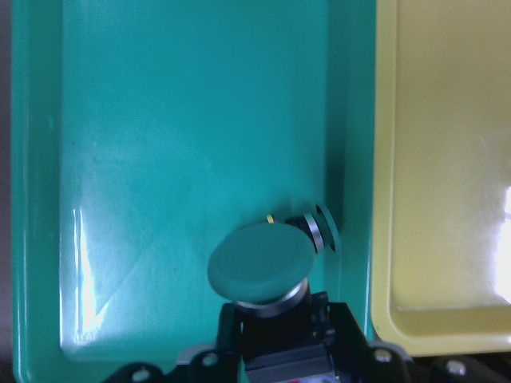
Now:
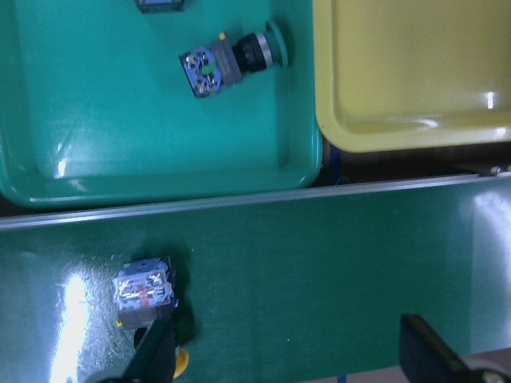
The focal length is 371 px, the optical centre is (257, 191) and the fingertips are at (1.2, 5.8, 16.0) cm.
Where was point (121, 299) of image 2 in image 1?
out of view
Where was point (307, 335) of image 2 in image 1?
out of view
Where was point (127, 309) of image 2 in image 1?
out of view
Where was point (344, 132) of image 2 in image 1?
[401, 333]
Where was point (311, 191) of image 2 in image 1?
out of view
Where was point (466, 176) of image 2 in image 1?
out of view
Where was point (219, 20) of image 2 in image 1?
[266, 195]
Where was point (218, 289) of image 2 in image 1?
out of view
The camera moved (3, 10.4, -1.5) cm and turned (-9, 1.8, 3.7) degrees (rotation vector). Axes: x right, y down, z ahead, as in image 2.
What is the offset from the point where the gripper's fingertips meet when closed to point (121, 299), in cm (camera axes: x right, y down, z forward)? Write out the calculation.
In image 1: out of view, so can't triangulate
Estimated depth ≈ 24.7 cm
Right of the camera = (x - centre x) * depth / focal length = (121 - 257) * 24.7 / 371 = -9.1 cm
Down from the camera = (y - centre y) * depth / focal length = (299 - 191) * 24.7 / 371 = 7.2 cm
From the fingertips = (right, down, depth) - fingertips = (-9.1, 7.2, 24.7) - (1.2, 5.8, 16.0) = (-10.3, 1.4, 8.7) cm
If I closed now, would that point be between the fingertips? no
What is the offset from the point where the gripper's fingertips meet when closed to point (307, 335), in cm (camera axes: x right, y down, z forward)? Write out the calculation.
In image 1: out of view, so can't triangulate
Estimated depth ≈ 28.5 cm
Right of the camera = (x - centre x) * depth / focal length = (307 - 257) * 28.5 / 371 = 3.8 cm
Down from the camera = (y - centre y) * depth / focal length = (335 - 191) * 28.5 / 371 = 11.1 cm
From the fingertips = (right, down, depth) - fingertips = (3.8, 11.1, 28.5) - (1.2, 5.8, 16.0) = (2.6, 5.3, 12.5) cm
If I closed now, would that point be between the fingertips? no
